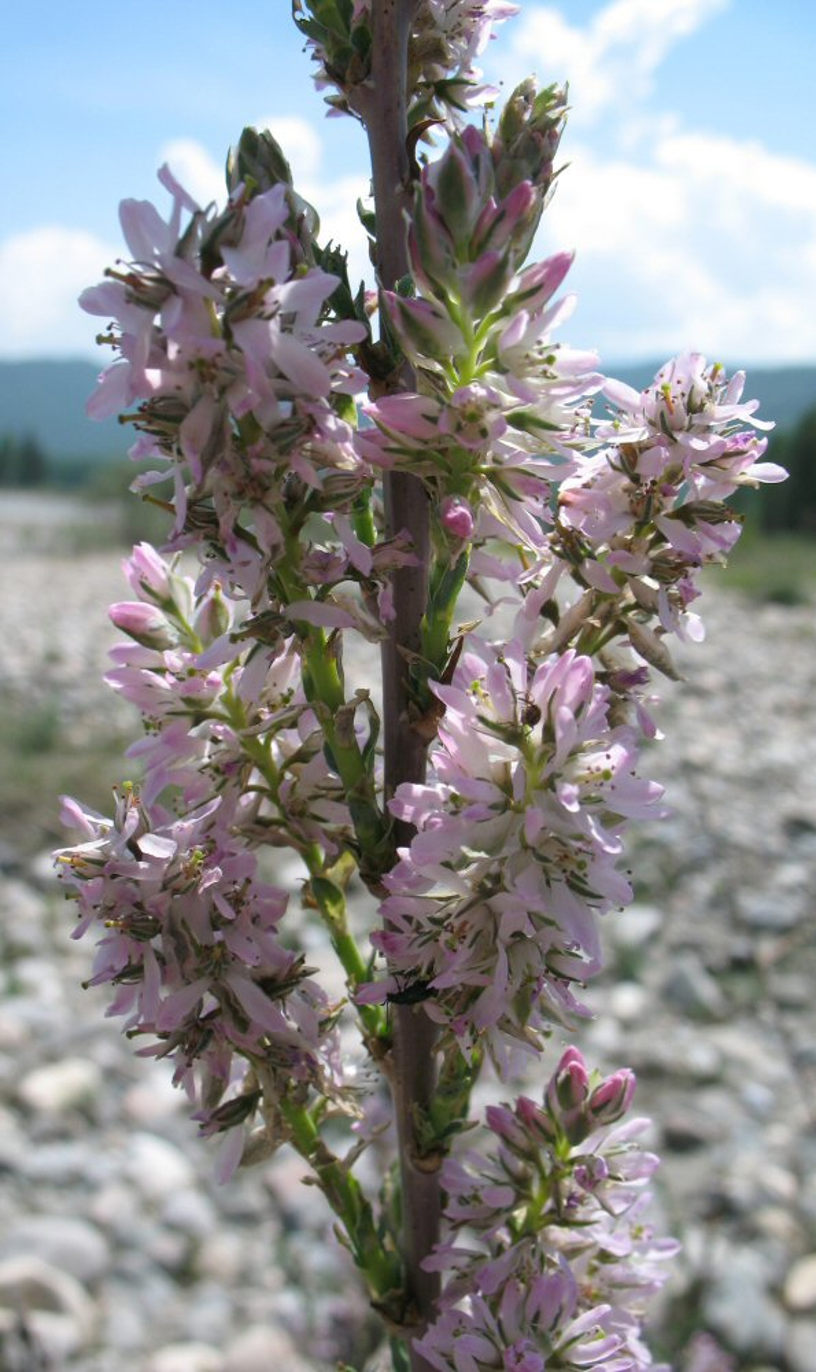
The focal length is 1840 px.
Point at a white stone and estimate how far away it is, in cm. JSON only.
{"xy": [61, 1085], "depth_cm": 137.4}
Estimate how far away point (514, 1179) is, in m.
0.577
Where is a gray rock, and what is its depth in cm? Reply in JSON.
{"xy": [745, 1306], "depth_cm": 114.3}
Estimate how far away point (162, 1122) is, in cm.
136.9
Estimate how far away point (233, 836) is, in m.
0.543
